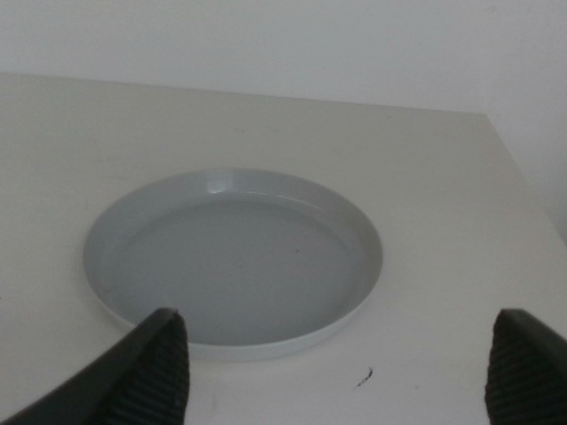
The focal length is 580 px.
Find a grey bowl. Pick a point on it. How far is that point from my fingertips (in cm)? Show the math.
Where the fingertips would meet: at (344, 346), depth ≈ 11.9 cm
Grey bowl: at (232, 259), depth ≈ 39.2 cm
Forward = object depth − fingertip depth = 39.2 − 11.9 = 27.3 cm
Right of the fingertips ≈ -6.0 cm
Down from the fingertips ≈ 1.5 cm
Distance = √(forward² + right² + down²) = √(27.3² + (-6.0)² + 1.5²) = 28.0 cm
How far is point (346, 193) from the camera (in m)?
0.482
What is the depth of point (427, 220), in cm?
45.7
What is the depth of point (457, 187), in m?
0.508
